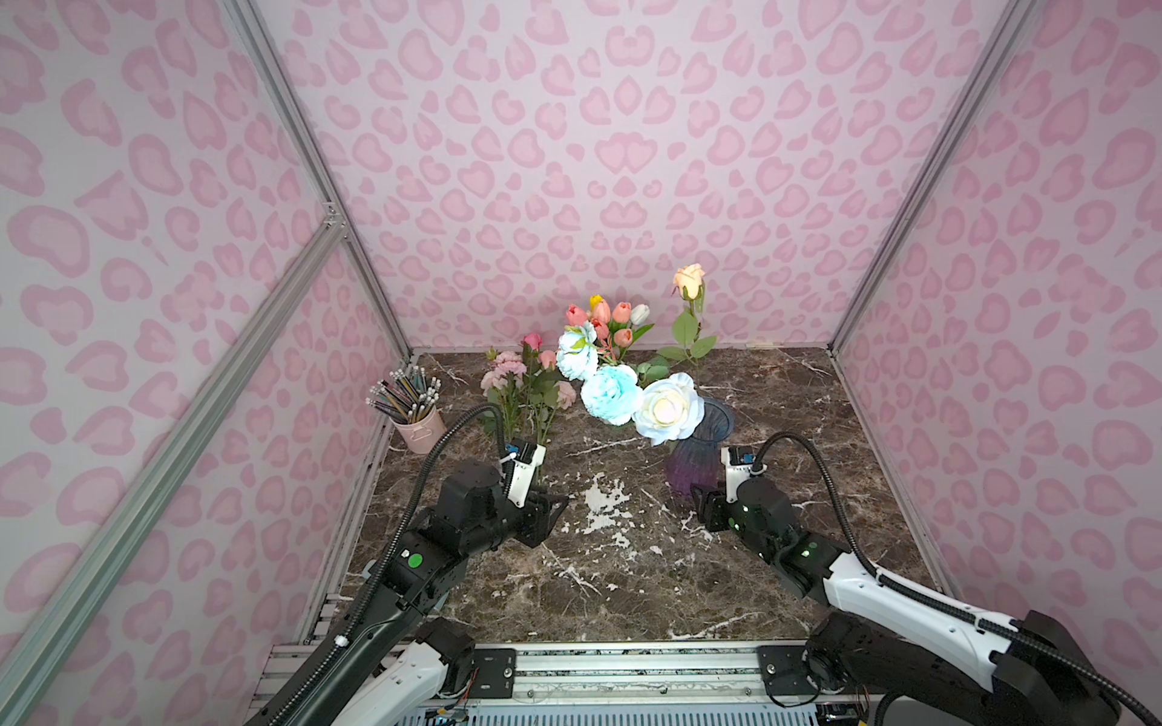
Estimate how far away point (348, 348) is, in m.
1.03
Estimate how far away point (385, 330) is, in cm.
117.4
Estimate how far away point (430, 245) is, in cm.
103.2
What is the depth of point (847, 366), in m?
1.24
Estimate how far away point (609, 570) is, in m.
0.86
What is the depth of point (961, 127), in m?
0.81
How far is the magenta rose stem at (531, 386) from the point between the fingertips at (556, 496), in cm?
42.5
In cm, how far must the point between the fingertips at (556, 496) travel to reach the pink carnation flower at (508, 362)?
43.2
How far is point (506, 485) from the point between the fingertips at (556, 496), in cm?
9.1
